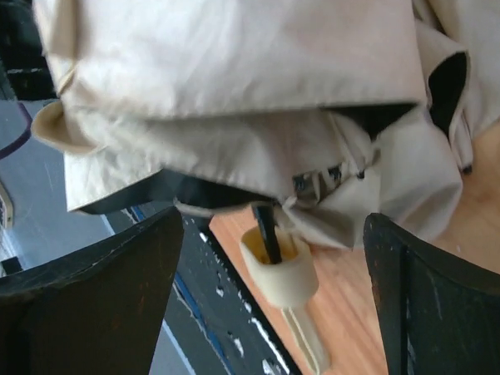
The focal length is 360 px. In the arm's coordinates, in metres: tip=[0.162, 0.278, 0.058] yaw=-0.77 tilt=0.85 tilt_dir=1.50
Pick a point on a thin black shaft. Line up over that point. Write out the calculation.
Thin black shaft: pixel (265, 225)
Where the gripper would land: (293, 205)
Offset right in the image ≈ -0.010 m
Offset up in the image ≈ -0.010 m
Image right, in the arm's axes = (cos(yaw), sin(yaw)) = (cos(-0.77), sin(-0.77)) = (0.718, -0.696)
Image up, in the arm's axes = (-sin(yaw), cos(yaw)) = (0.696, 0.718)
Move = offset right · image right + offset up · image up = -0.010 · (0.718, -0.696) + (-0.010) · (0.696, 0.718) = (-0.014, 0.000) m
New position = tip + move = (0.162, 0.278) + (-0.014, 0.000) = (0.148, 0.278) m
Length of the move = √((-0.014)² + 0.000²) = 0.014 m
Already lined up (within 0.02 m)? 0.014 < 0.02, so yes
